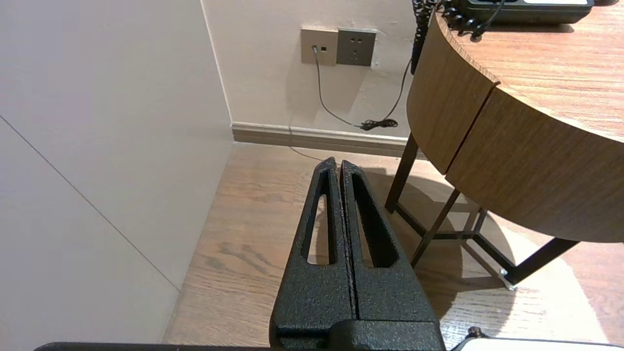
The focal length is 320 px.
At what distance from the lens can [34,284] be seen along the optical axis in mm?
398

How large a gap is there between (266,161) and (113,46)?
2.031 ft

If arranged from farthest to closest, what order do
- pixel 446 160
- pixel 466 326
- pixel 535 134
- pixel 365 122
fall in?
pixel 365 122 > pixel 466 326 > pixel 446 160 > pixel 535 134

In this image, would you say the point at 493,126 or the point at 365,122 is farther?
the point at 365,122

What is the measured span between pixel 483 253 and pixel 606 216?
1.842 feet

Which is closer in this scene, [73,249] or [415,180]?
[73,249]

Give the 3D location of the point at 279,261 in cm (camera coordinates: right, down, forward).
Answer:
(-8.8, 22.4, 85.0)

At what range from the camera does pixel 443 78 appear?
401 millimetres

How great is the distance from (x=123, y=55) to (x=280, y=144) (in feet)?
2.071

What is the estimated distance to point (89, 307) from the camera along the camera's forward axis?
1.623ft

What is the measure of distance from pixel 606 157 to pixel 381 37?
57.8 cm

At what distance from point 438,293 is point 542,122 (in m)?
0.606

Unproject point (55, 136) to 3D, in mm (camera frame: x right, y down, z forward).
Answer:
(-332, -53, 408)

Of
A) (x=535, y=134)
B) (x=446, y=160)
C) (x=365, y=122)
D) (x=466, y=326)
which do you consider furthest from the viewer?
(x=365, y=122)

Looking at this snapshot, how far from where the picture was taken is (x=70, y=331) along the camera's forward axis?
0.463 m

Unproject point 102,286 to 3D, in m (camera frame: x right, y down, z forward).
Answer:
(-0.347, 0.180, 0.521)

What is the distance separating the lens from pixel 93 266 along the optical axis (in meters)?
0.499

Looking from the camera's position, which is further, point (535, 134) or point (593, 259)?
point (593, 259)

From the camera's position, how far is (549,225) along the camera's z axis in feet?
1.275

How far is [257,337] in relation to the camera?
29.09 inches

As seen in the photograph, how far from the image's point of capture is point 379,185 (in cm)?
100.3

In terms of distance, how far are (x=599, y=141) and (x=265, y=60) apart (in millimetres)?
745

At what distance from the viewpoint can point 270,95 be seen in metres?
0.954
